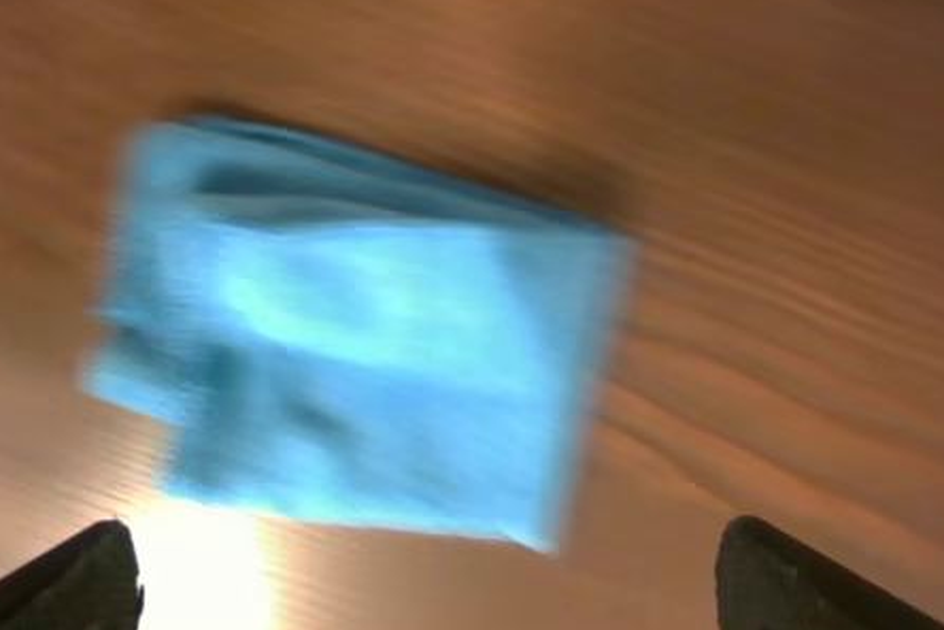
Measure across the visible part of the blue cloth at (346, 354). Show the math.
Actual size ~ 12.7 cm
Endpoints: (311, 521), (389, 159)
Size in the image = sqrt((389 - 311)**2 + (521 - 159)**2) = 370 px
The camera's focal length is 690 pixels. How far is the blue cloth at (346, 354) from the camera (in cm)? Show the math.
Distance = focal length * actual size / size in the image = 690 * 12.7 / 370 = 23.7 cm
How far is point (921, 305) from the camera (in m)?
0.252
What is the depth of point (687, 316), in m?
0.254
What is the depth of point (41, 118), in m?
0.249
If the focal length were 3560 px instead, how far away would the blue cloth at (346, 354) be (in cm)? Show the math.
Distance = focal length * actual size / size in the image = 3560 * 12.7 / 370 = 122.2 cm
